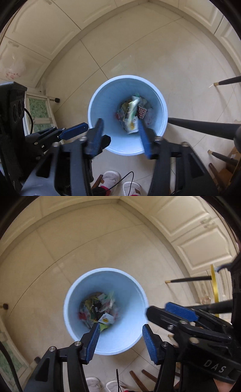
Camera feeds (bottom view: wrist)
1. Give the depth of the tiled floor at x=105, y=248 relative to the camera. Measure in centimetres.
59.9 centimetres or so.
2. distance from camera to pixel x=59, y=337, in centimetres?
Roughly 44.3 centimetres.
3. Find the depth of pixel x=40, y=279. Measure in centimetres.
It's 41.2 centimetres away.
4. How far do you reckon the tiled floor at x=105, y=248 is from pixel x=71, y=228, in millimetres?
About 332 millimetres.
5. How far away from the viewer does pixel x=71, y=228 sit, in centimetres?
50.6 centimetres from the camera.
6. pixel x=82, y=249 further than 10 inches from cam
Yes
